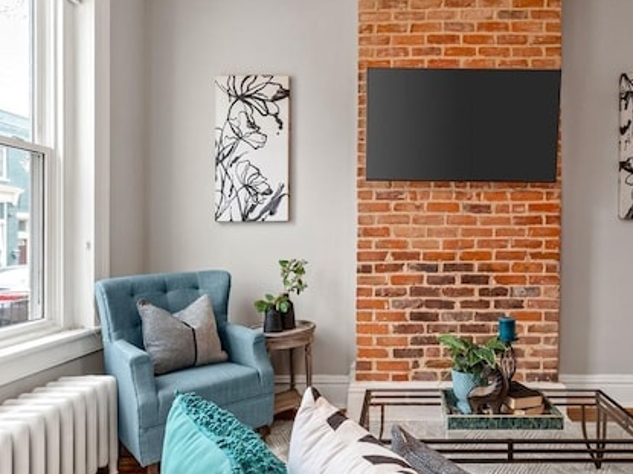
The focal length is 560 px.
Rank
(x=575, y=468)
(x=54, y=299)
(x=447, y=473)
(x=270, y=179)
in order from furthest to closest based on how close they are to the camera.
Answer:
(x=270, y=179) > (x=54, y=299) > (x=575, y=468) > (x=447, y=473)

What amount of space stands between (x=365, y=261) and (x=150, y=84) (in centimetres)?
180

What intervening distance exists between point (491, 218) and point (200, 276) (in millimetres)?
1745

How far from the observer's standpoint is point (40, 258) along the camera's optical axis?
2.98m

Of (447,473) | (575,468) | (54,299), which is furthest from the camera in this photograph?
(54,299)

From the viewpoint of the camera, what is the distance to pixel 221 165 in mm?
3671

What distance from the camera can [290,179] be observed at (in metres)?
3.64

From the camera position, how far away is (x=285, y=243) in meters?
3.67

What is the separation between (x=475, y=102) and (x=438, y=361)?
1560 mm

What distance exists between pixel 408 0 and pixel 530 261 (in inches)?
68.3

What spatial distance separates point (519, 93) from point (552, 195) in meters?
0.65

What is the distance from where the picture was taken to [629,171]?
11.0 ft

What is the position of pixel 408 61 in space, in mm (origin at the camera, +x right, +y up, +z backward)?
(555, 1057, -3345)

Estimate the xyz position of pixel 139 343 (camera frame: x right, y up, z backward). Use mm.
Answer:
(-875, -534, -2952)

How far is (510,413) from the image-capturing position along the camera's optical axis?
84.0 inches

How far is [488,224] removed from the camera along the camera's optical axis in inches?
131

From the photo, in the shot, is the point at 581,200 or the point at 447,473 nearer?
the point at 447,473

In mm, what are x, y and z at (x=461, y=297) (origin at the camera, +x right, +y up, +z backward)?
(879, -369, -3340)

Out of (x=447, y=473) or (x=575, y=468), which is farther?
(x=575, y=468)

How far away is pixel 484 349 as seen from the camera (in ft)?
7.52

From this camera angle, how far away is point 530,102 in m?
3.19

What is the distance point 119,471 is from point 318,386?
1.28 meters

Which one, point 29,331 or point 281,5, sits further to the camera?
point 281,5
